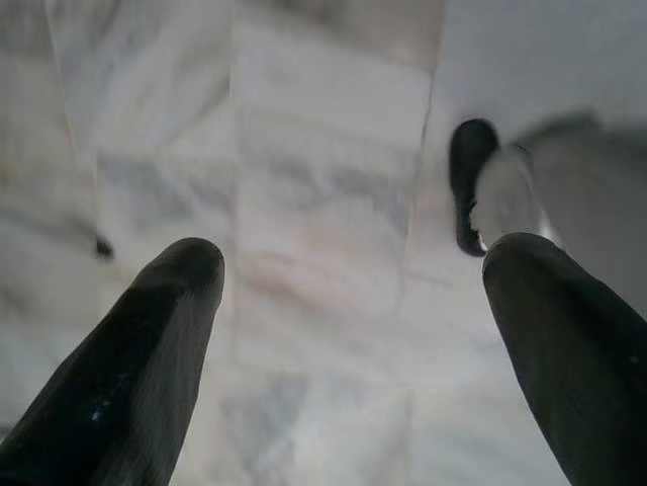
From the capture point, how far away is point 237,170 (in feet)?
2.08

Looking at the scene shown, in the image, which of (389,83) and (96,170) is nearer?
(389,83)

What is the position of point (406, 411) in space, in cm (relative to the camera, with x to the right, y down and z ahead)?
(13.5, 27.0, 66.3)

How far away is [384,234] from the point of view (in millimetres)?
611

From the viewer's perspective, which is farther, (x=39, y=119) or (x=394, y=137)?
(x=39, y=119)

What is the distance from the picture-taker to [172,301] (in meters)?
0.07

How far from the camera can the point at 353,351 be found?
65.7 centimetres

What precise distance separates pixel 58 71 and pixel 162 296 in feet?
2.59

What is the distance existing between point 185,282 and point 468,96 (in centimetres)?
56.5

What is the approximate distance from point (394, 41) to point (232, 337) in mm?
524

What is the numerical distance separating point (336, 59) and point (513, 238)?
54.6cm

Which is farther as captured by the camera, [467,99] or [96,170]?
[96,170]

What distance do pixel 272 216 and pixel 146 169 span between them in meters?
0.23

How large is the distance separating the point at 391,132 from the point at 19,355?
0.88m

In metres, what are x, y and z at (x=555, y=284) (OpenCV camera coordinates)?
(0.043, 0.007, 0.076)

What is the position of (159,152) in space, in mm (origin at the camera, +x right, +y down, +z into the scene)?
(-266, -150, 652)

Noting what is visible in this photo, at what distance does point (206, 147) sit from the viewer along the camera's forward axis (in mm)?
634

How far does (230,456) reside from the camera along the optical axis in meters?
0.74

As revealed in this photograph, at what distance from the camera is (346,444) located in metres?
0.69

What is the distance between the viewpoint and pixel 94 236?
2.374 feet

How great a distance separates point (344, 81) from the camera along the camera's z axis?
57.7cm
